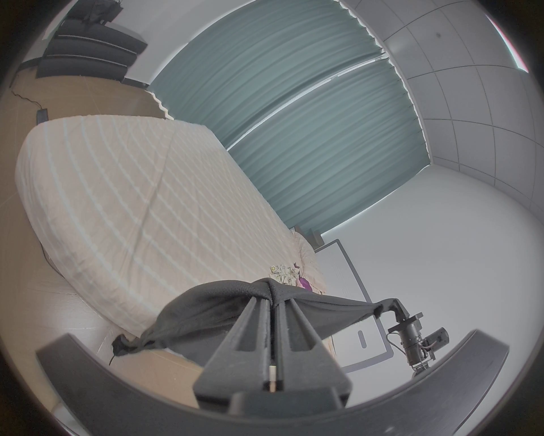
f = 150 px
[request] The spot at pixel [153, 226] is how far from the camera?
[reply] Depth: 0.39 meters.
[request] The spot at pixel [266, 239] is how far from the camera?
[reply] Depth: 1.08 meters.
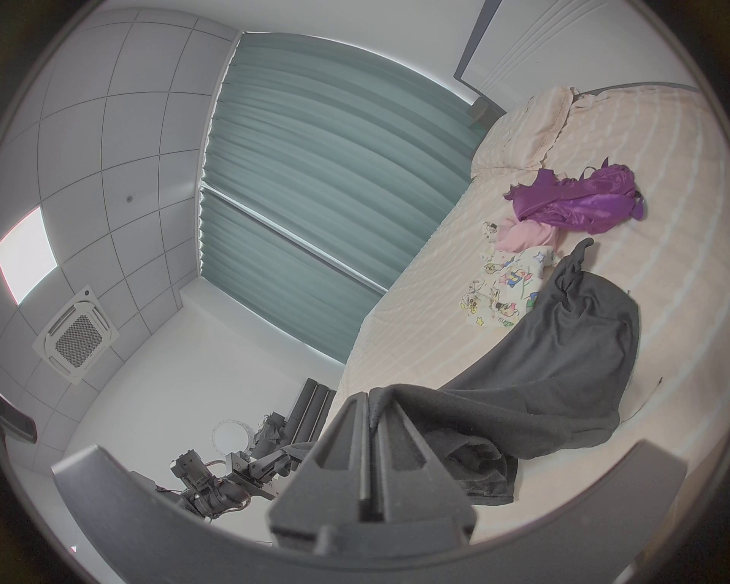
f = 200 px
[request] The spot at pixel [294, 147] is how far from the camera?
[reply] Depth: 1.43 meters.
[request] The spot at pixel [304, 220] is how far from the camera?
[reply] Depth: 1.82 meters.
